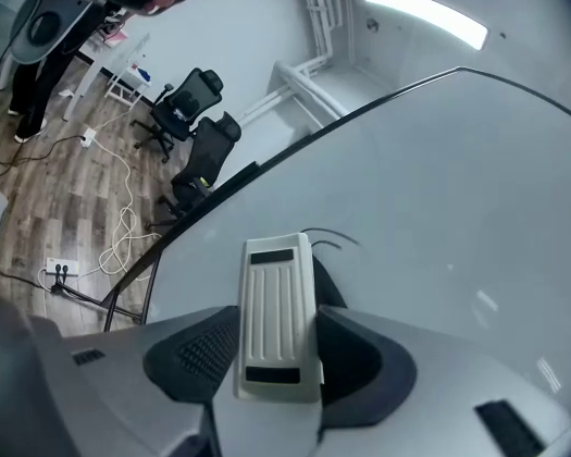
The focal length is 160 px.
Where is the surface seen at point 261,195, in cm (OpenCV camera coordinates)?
(-3.8, -5.3, 25.9)

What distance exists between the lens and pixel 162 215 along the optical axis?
4.215 ft

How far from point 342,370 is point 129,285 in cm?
126.8

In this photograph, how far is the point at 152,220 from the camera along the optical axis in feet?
3.836

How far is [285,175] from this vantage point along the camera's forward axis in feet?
0.841

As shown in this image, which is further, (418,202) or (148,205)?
(148,205)

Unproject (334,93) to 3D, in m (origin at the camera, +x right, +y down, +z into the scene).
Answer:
(0.733, -1.965, 1.965)

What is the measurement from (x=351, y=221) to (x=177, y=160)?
2.421m

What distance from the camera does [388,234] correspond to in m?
0.131

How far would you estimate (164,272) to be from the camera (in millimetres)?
294

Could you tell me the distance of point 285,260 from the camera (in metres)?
0.106

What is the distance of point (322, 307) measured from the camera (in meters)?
0.095

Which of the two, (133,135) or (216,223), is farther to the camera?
(133,135)

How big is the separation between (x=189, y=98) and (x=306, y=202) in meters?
2.256

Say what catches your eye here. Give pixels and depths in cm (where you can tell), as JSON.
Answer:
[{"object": "whiteboard", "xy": [448, 192]}, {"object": "white ribbed eraser", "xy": [276, 315], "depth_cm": 9.4}]

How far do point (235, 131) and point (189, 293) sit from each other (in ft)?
4.773

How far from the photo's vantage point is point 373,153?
0.190m

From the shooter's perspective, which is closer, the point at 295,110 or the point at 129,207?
the point at 129,207
